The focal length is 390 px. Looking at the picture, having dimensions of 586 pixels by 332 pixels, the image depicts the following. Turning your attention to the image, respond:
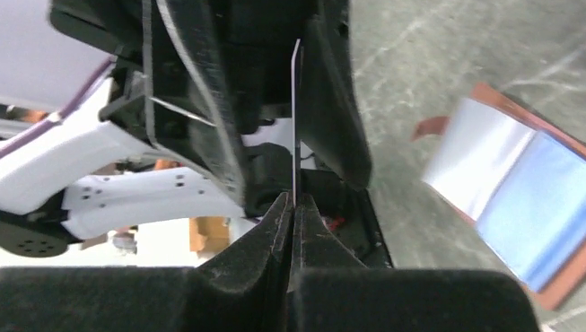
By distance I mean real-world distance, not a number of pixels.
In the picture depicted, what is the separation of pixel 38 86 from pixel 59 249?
1.275ft

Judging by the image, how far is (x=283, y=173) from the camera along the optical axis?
451mm

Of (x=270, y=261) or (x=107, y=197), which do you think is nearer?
(x=270, y=261)

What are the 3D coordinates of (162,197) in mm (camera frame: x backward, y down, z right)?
(-443, 35, -145)

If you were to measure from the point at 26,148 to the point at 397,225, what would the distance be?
1.218ft

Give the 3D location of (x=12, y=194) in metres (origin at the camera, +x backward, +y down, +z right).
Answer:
(-0.381, 0.027, -0.267)

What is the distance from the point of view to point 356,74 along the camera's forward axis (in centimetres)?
54.2

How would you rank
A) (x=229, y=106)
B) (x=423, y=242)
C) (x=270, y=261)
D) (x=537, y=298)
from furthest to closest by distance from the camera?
1. (x=423, y=242)
2. (x=537, y=298)
3. (x=229, y=106)
4. (x=270, y=261)

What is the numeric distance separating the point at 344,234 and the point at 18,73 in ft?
2.00

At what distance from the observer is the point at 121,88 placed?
0.31 meters

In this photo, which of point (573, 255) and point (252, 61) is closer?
point (252, 61)

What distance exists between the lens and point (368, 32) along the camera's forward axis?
20.69 inches

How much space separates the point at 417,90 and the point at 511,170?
155 mm

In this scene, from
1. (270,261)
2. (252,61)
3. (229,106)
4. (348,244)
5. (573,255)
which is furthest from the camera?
(348,244)

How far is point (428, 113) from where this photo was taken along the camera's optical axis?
39.8cm

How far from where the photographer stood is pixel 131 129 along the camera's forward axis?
319 millimetres

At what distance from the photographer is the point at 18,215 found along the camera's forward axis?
40.4 cm

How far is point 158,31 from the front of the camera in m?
0.18

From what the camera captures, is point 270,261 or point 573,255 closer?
point 270,261

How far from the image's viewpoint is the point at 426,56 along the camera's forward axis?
0.41m

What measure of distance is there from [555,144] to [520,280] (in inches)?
3.92

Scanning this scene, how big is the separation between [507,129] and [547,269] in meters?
0.11

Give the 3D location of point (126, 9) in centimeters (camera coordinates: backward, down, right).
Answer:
(-24.2, -9.7, -10.4)
